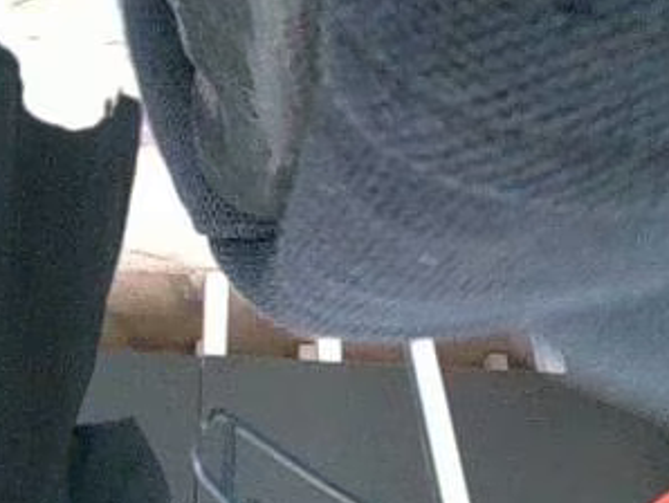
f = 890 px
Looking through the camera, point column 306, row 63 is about 8.8cm away.
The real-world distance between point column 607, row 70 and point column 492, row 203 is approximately 2.0cm.
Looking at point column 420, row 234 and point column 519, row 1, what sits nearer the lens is point column 519, row 1.
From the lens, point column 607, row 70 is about 6.8cm away.
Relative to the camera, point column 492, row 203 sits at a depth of 8.5cm.
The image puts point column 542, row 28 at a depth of 6.7cm.
